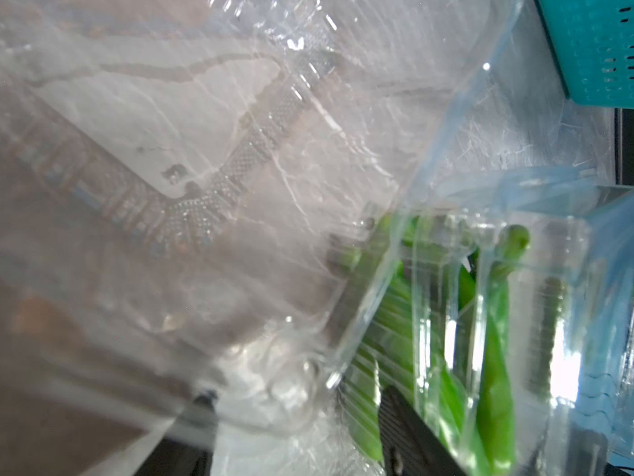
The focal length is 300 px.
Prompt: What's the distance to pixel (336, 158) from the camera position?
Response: 5.0 inches

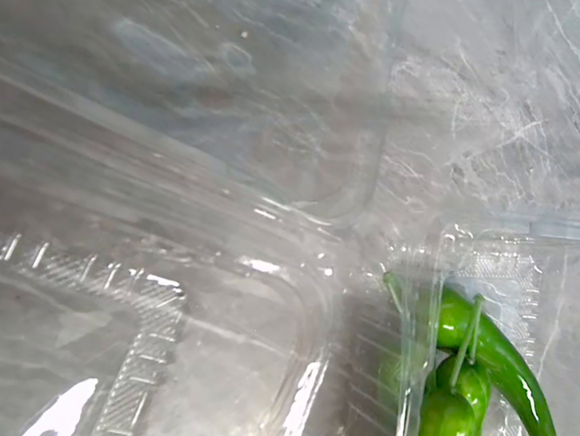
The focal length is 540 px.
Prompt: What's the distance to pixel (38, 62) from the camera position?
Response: 6.4 inches

